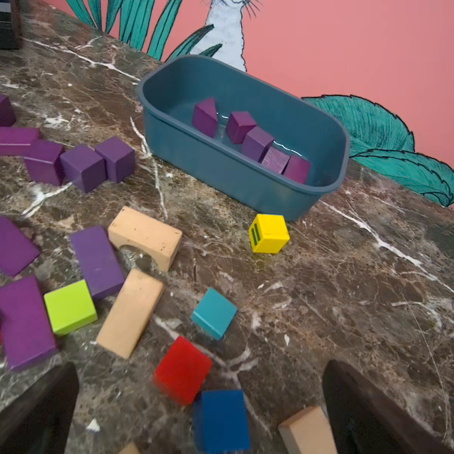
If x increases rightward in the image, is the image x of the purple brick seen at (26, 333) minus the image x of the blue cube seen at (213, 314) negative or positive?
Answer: negative
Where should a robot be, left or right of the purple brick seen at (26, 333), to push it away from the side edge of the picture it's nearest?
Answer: left
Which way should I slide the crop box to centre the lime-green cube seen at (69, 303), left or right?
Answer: left
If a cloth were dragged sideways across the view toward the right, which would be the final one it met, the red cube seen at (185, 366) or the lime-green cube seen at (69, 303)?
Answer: the red cube
